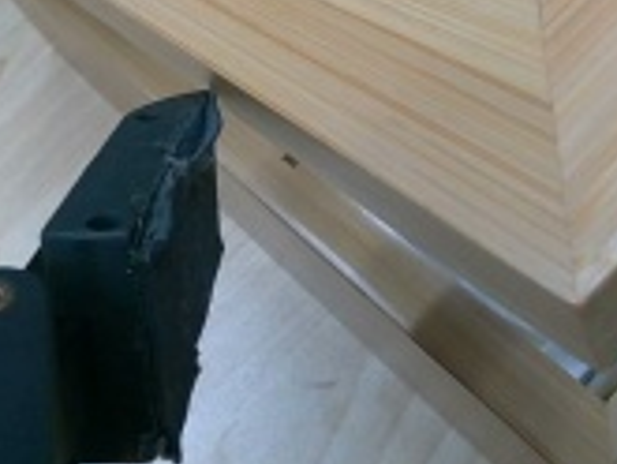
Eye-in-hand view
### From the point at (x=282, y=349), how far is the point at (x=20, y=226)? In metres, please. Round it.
0.10

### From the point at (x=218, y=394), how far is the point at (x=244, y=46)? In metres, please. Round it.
0.13

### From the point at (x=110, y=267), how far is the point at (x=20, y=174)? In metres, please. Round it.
0.20

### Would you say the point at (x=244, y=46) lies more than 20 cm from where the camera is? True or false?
False.

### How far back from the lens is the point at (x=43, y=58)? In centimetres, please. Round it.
28

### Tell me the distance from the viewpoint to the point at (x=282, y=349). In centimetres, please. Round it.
22

